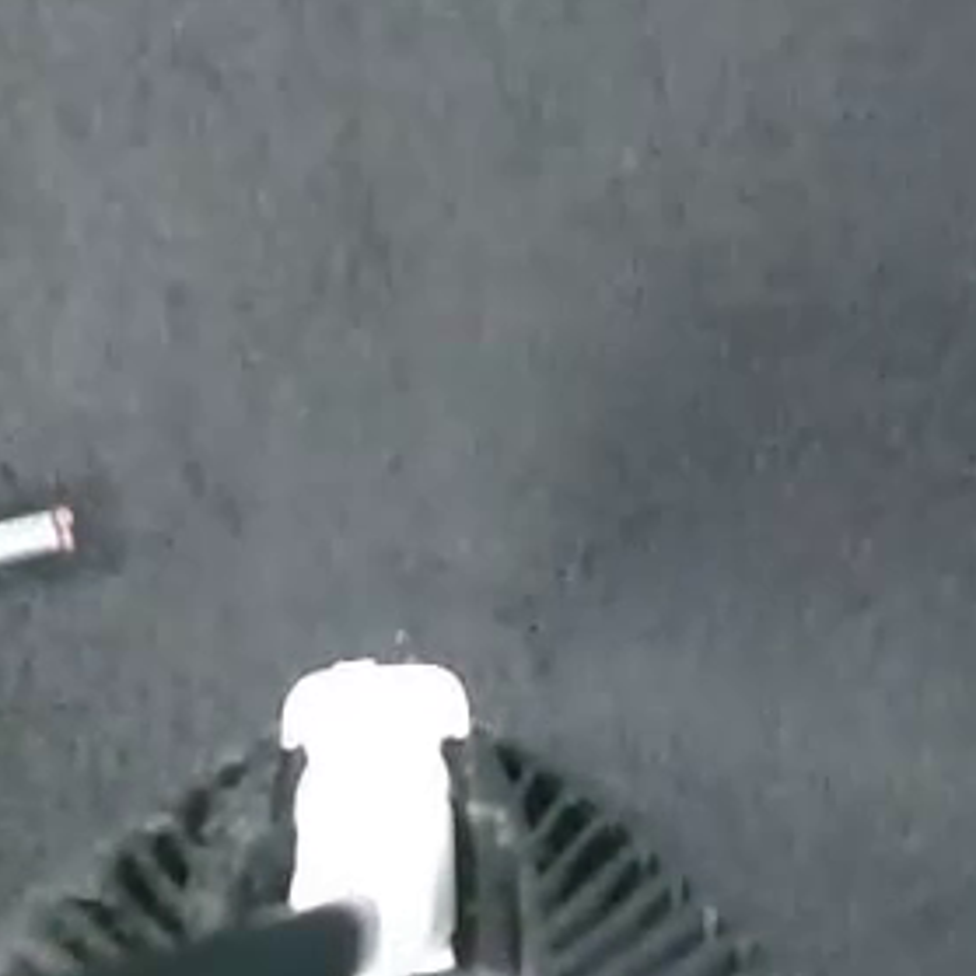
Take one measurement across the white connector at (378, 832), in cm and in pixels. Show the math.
Physical size ≈ 1.1 cm
Edges: (299, 832), (453, 832)
Apparent size = 453 − 299 = 154 px
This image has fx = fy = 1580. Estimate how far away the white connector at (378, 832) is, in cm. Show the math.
Distance = focal length × physical size ÷ apparent size = 1580 × 1.1 ÷ 154 = 11.3 cm
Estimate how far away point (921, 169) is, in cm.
16.9
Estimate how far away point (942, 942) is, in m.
0.179
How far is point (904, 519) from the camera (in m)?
0.173
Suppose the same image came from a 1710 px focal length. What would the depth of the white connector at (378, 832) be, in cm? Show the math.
Distance = focal length × physical size ÷ apparent size = 1710 × 1.1 ÷ 154 = 12.2 cm
